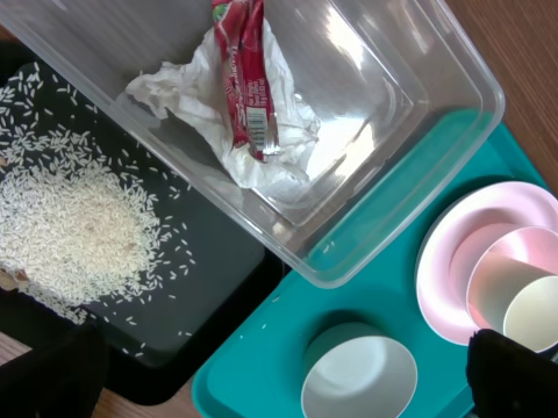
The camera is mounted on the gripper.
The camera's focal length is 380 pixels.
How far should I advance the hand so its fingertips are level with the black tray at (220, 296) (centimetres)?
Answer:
21.7
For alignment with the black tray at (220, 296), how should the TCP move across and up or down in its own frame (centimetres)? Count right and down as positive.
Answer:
-6.6, 16.1
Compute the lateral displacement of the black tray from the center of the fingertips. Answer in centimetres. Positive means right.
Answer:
-6.6
